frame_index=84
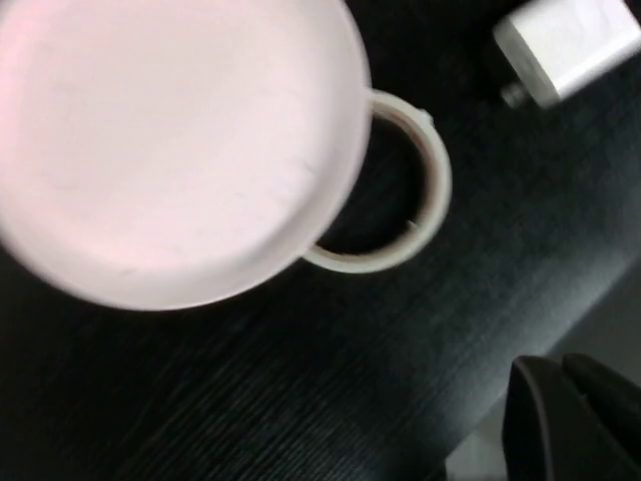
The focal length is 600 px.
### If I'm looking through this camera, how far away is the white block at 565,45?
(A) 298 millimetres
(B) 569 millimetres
A

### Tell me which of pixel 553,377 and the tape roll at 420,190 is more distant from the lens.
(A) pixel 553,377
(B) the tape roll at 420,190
B

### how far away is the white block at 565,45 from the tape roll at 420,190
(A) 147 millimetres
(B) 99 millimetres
B

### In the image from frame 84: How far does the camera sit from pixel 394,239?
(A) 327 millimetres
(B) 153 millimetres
A

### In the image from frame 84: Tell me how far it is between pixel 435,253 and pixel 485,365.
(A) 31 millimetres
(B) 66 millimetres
B

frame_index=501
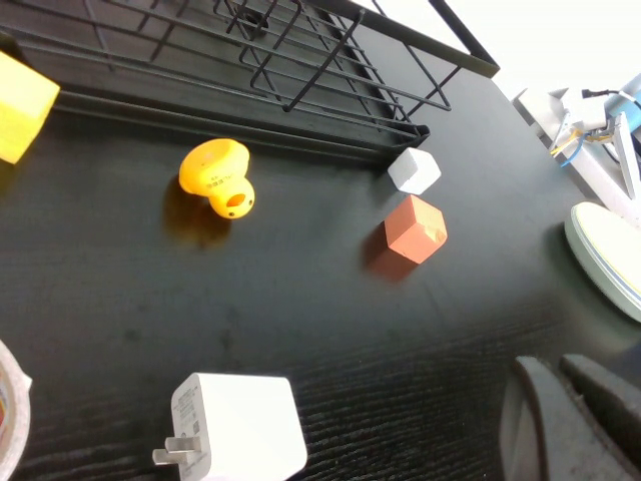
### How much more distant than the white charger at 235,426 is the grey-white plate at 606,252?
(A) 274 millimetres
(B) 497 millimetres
B

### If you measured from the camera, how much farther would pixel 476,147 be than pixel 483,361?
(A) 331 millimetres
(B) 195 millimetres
A

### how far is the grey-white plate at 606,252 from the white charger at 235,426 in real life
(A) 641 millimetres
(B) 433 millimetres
A

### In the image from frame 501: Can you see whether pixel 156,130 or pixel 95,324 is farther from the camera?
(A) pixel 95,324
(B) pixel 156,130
B

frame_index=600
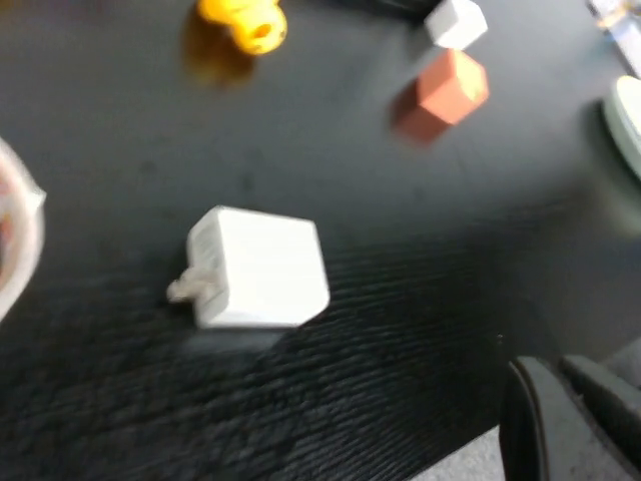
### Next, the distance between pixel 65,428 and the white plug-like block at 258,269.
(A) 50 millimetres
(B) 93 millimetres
B

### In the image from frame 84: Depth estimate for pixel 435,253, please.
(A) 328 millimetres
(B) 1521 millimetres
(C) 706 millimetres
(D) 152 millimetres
A

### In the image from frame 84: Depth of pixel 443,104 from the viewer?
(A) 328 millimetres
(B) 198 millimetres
A

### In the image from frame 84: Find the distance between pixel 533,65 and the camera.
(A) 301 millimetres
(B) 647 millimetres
A

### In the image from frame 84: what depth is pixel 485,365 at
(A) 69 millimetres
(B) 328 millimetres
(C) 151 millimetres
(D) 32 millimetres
B

